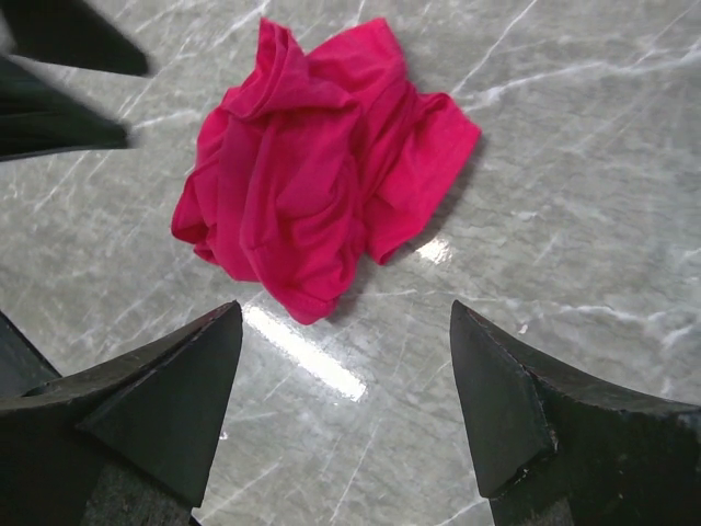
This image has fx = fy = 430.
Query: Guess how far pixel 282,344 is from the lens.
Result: around 0.367 meters
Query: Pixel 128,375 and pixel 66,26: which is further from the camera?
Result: pixel 66,26
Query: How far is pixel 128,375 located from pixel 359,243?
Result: around 0.260 meters
